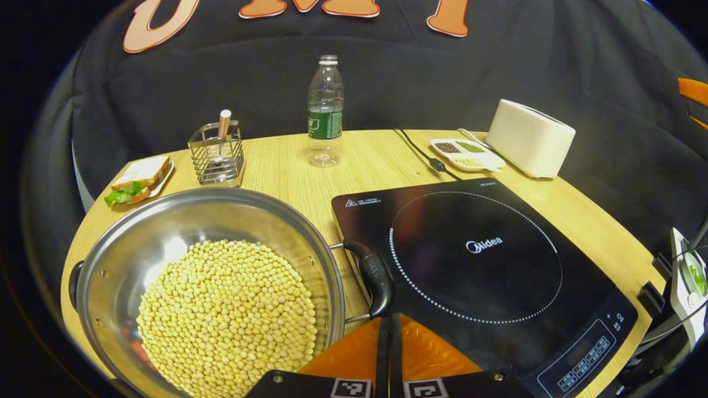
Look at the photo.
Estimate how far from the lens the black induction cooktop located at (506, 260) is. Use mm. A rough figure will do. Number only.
203
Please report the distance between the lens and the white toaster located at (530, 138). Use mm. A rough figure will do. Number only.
418
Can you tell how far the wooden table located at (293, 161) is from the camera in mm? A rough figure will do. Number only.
478
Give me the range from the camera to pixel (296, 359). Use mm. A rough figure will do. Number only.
148
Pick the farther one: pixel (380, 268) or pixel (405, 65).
pixel (405, 65)
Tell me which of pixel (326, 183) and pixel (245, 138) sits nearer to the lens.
pixel (326, 183)
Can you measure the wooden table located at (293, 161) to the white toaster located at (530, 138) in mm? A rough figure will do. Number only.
517
